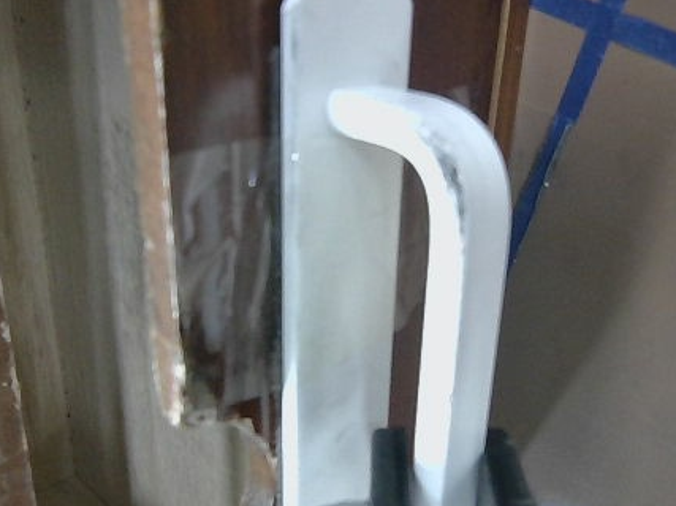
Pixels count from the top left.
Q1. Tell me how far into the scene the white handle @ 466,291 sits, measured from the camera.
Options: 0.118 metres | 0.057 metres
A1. 0.118 metres

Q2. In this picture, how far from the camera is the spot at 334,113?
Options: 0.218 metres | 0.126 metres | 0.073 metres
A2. 0.126 metres

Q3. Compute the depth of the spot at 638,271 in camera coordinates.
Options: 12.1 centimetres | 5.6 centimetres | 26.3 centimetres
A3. 26.3 centimetres

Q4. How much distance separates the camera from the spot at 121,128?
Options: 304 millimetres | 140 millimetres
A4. 304 millimetres

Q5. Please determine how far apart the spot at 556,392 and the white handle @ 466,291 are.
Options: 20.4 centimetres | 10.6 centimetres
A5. 20.4 centimetres

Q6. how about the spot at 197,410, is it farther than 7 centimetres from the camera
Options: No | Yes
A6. Yes

